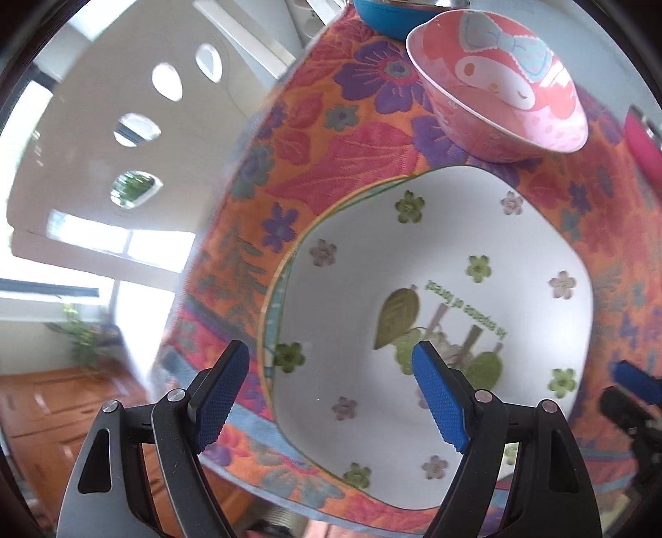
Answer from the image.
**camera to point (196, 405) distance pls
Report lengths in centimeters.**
6.4 cm

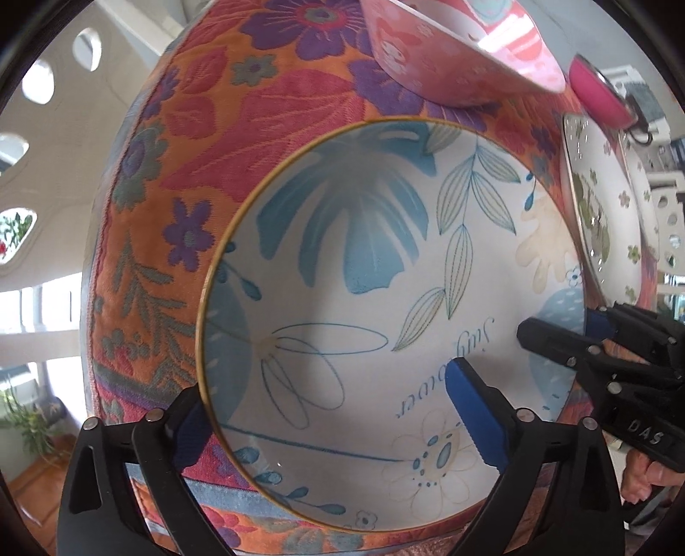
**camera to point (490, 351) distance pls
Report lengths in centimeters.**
14.0 cm

